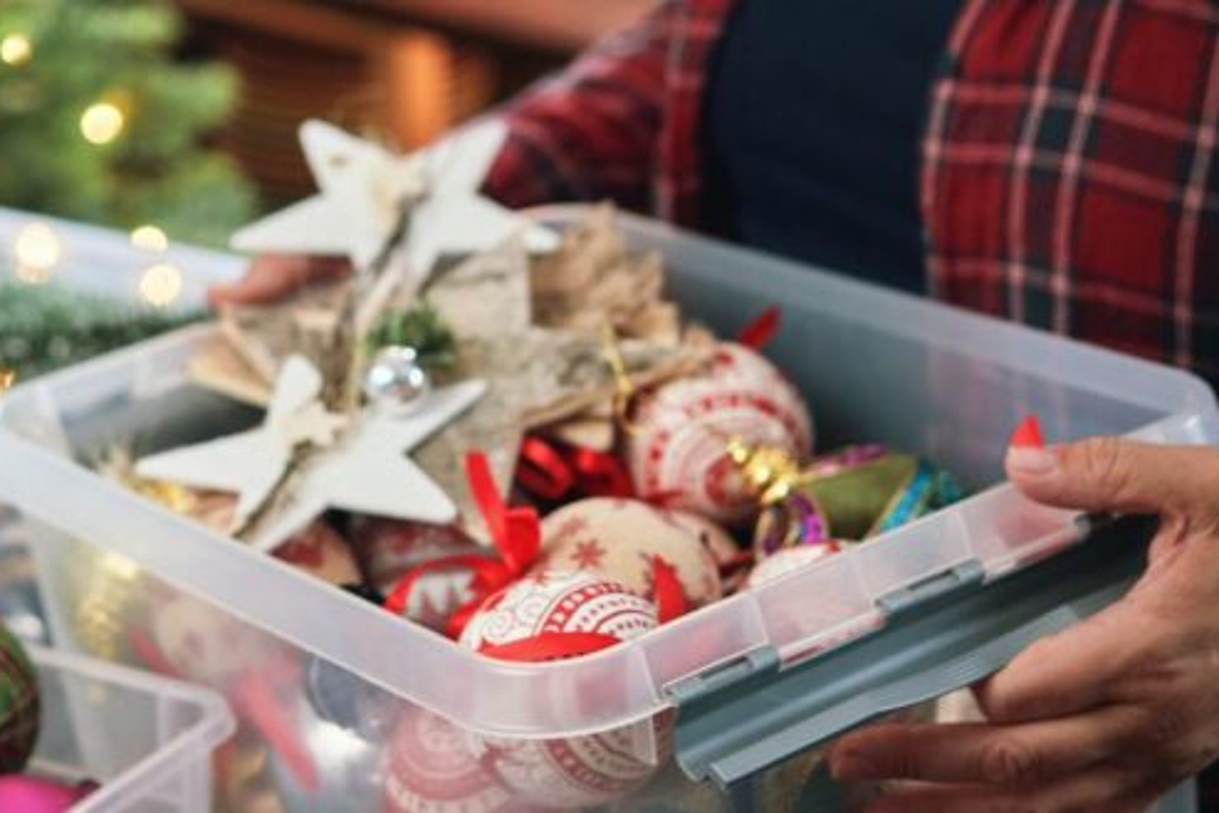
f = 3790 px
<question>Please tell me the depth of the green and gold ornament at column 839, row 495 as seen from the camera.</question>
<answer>1.332m</answer>
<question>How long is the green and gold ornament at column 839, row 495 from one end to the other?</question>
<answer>0.071m</answer>
